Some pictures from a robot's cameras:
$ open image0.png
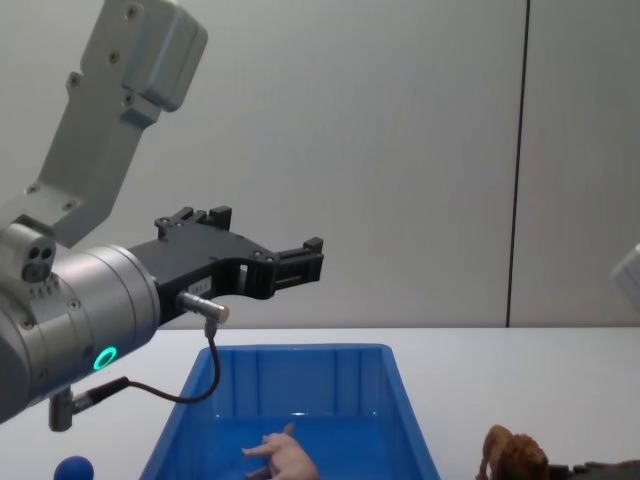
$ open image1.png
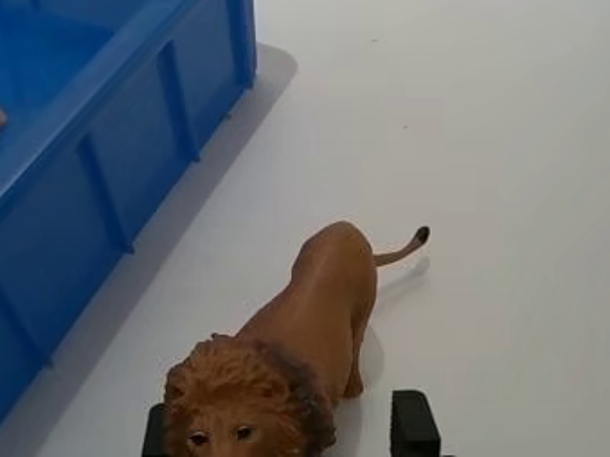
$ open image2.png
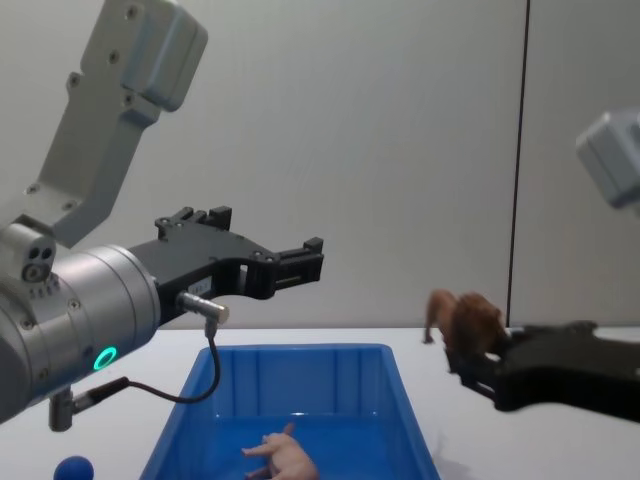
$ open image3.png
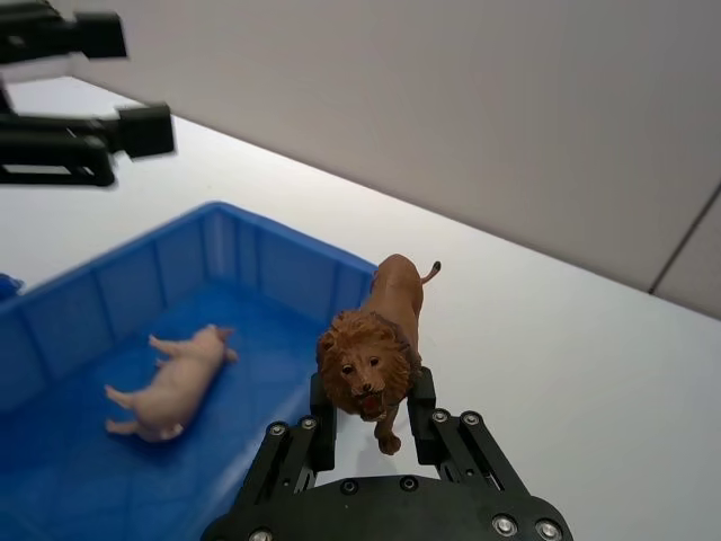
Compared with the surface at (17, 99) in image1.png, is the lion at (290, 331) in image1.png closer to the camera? Yes.
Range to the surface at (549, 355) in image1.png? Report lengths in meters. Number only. 0.215
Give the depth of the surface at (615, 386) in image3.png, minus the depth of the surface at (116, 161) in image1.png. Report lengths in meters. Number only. 0.147
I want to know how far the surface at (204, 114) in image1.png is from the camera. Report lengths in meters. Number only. 0.264
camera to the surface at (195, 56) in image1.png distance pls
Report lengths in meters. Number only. 0.244
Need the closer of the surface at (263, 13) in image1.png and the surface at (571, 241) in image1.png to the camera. surface at (571, 241) in image1.png
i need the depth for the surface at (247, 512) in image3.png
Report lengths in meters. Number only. 0.104
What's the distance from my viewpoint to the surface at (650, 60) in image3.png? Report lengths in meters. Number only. 0.393
